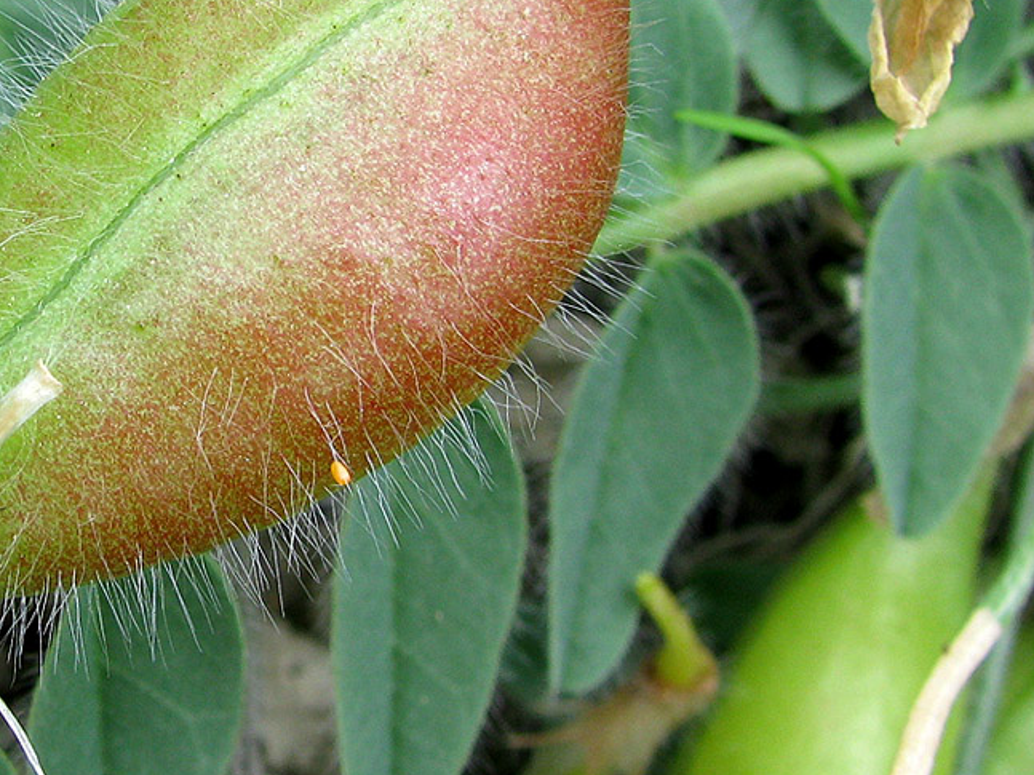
> Depth reading at the green leaflet near 640,453, in cm? Use a full sentence.
The green leaflet near 640,453 appears at a camera distance of 8.5 cm.
> Tell me how far into the scene the green seed pod near 222,262 sits, measured from the camera. Report lengths in cm. Use a full sentence.
The z-distance from the camera to the green seed pod near 222,262 is 6.3 cm.
> I'd like the distance from the camera to point 884,349. Report lengths in cm. Use a full sentence.
Point 884,349 sits 8.4 cm from the camera.
> Please compare point 788,42 and point 406,168 and say which is nearer to the camera. Use a full sentence.
Weighing point 788,42 against point 406,168 for camera distance, the nearer is point 406,168.
> How far away from the viewer does point 982,705 sit, in cm? Use a full sentence.
The picture puts point 982,705 at a depth of 9.2 cm.
> how far away is the green seed pod near 222,262 from the green leaflet near 640,453
Report lengths in cm. Use a full sentence.
The real-world distance between the green leaflet near 640,453 and the green seed pod near 222,262 is approximately 2.7 cm.
> How far are point 884,349 and point 788,42 from each other, in cm? Use a full sentence.
In the real scene, point 884,349 and point 788,42 are separated by 1.4 cm, point to point.
